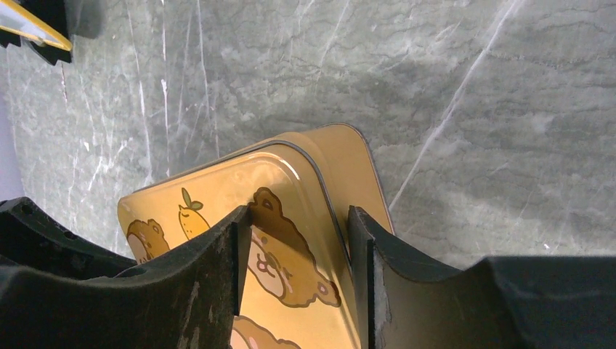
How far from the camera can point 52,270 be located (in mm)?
228

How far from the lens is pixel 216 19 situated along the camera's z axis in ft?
0.74

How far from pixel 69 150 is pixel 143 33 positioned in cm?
27.0

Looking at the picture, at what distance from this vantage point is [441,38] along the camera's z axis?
0.15 meters

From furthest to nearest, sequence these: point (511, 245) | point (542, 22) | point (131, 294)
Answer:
point (511, 245)
point (542, 22)
point (131, 294)

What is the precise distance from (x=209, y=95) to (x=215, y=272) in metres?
0.19

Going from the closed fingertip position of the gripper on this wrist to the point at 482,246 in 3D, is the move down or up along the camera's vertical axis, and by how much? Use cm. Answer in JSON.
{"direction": "down", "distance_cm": 1.9}

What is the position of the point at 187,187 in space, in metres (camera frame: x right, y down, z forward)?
(-0.069, 0.008, 0.172)

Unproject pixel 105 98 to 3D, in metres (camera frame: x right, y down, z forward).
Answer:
(-0.231, -0.083, 0.346)

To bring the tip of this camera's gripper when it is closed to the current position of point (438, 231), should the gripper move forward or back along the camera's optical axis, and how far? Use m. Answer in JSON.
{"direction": "forward", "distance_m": 0.021}

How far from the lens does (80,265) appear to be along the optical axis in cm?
23.2

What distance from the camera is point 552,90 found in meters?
0.13

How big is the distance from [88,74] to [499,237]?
42.7 centimetres

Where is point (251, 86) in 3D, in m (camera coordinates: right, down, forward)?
(-0.044, -0.061, 0.221)

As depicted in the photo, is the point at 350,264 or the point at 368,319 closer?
the point at 368,319

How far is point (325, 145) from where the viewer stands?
5.86 inches

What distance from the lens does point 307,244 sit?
132mm

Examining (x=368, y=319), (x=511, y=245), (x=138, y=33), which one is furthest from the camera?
(x=138, y=33)

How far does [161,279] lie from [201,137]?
0.22m

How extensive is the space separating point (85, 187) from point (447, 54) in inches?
19.36

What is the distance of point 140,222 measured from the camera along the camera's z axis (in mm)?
219

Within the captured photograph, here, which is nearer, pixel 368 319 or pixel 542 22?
pixel 368 319

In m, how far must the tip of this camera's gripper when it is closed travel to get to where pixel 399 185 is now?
0.06

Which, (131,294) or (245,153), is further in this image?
(245,153)

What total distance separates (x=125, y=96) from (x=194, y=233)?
21.9 cm

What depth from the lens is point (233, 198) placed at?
0.15 m

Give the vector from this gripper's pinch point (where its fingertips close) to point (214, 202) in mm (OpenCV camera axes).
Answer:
(-45, -4, 13)
